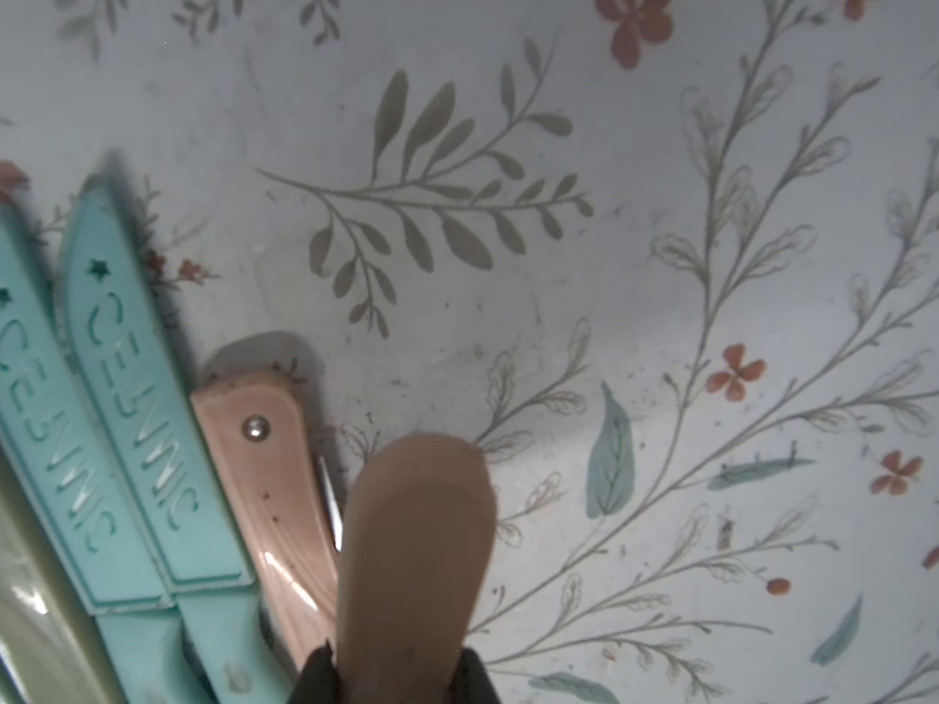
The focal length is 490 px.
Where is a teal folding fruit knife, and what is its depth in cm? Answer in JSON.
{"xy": [100, 437], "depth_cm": 10.4}
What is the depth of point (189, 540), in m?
0.113
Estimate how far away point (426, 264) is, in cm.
10.6
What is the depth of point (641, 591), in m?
0.141
